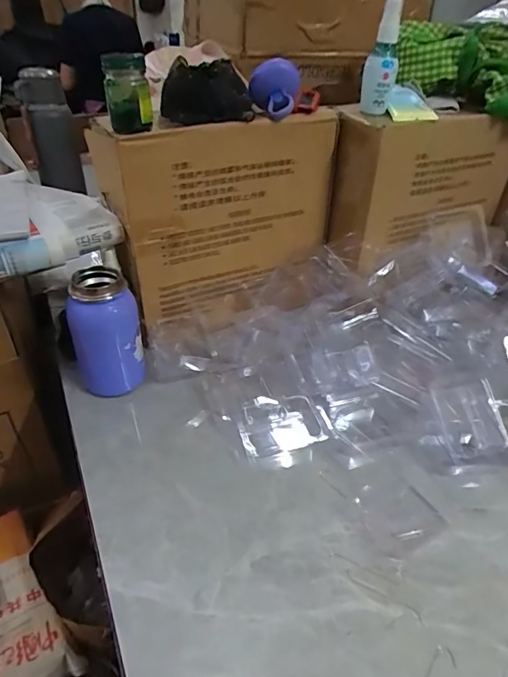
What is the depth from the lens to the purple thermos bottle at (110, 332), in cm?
51.0
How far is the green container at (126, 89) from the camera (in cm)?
43.9
